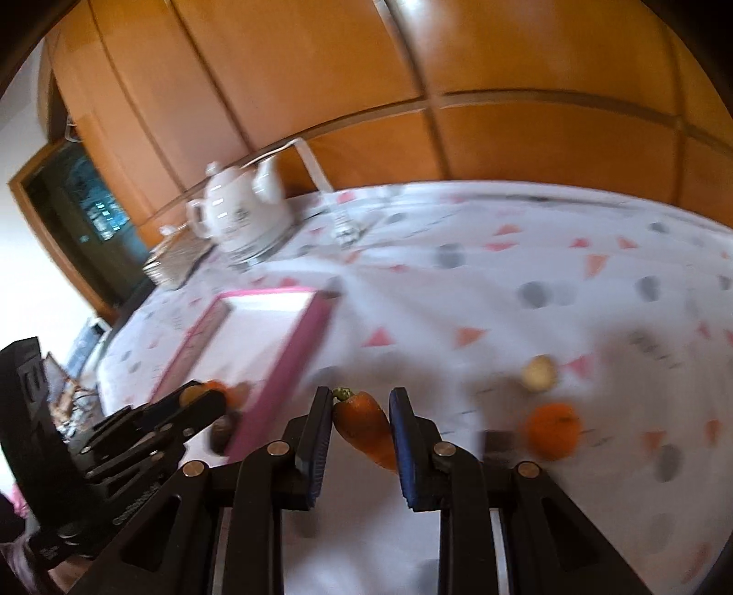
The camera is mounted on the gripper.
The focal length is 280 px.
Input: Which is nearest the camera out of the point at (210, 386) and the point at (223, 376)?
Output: That's the point at (210, 386).
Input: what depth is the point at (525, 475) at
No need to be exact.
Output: Close to 6 centimeters.
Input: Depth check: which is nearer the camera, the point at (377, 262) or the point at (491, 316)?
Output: The closer one is the point at (491, 316).
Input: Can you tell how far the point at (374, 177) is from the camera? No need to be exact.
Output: Approximately 44 centimeters.
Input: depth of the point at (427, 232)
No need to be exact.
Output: Its depth is about 34 centimeters.
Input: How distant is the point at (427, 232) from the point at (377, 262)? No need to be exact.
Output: Straight line: 8 centimeters.
